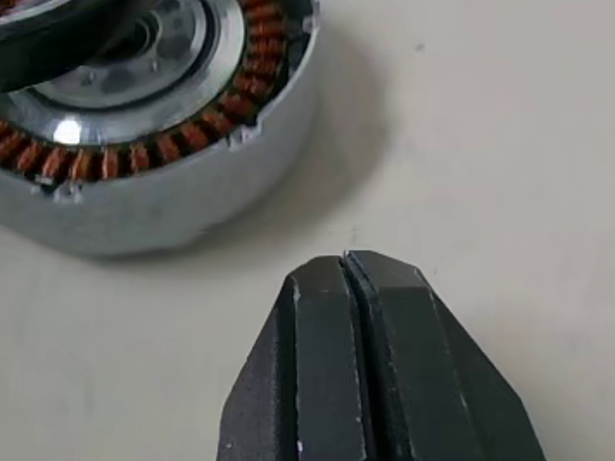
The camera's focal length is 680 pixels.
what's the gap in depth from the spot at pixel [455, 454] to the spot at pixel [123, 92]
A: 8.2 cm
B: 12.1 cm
A: 8.2 cm
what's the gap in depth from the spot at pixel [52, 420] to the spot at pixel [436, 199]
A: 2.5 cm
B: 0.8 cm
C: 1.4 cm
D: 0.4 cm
A: 2.5 cm
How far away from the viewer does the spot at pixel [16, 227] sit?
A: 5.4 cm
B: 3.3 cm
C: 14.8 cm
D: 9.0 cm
C: 14.8 cm
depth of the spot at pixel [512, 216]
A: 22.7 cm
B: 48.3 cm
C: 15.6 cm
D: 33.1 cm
C: 15.6 cm
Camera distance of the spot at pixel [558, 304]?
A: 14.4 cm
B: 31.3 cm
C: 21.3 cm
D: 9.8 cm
A: 14.4 cm
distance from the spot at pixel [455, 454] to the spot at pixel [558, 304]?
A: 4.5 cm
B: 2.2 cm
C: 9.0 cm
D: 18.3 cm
C: 9.0 cm
